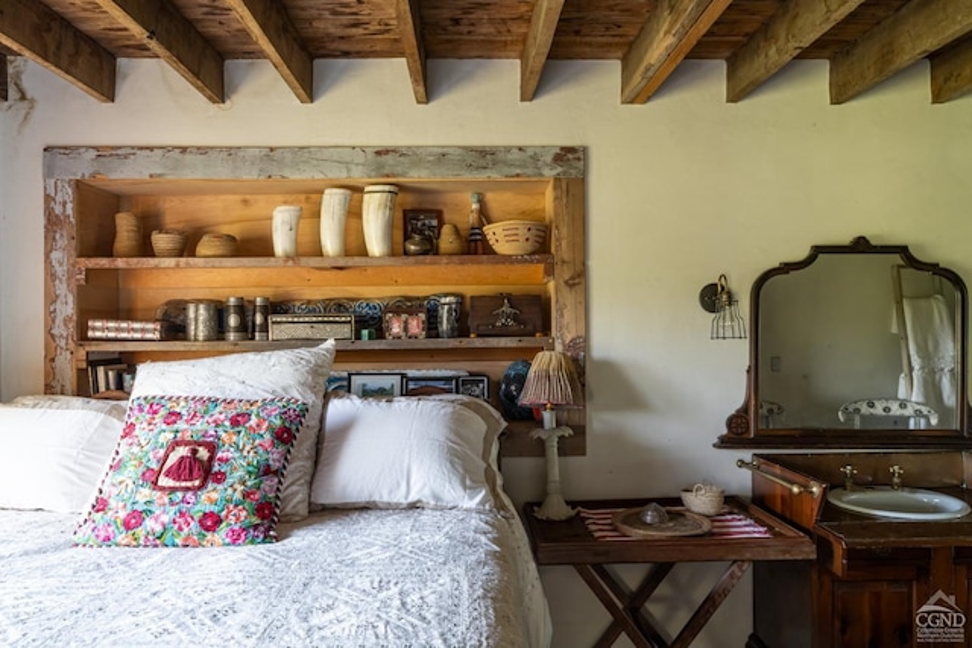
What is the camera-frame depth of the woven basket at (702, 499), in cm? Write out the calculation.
Edges: (680, 497), (725, 497)
True span across the view ~ 15.3 cm
Span in the image = 725 - 680 = 45 px
Focal length ~ 640 px
Depth = focal length * true span / span in the image = 640 * 15.3 / 45 = 217.6 cm
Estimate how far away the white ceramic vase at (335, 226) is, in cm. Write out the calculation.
Edges: (337, 187), (329, 257)
True span across the view ~ 26.5 cm
Span in the image = sqrt((337 - 329)**2 + (257 - 187)**2) = 70 px
Depth = focal length * true span / span in the image = 640 * 26.5 / 70 = 242.3 cm
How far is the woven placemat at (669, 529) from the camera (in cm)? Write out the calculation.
Edges: (613, 522), (711, 522)
True span across the view ~ 32.1 cm
Span in the image = 711 - 613 = 98 px
Depth = focal length * true span / span in the image = 640 * 32.1 / 98 = 209.6 cm
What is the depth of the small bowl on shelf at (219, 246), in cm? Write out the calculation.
Edges: (196, 245), (237, 245)
True span across the view ~ 15.8 cm
Span in the image = 237 - 196 = 41 px
Depth = focal length * true span / span in the image = 640 * 15.8 / 41 = 246.6 cm
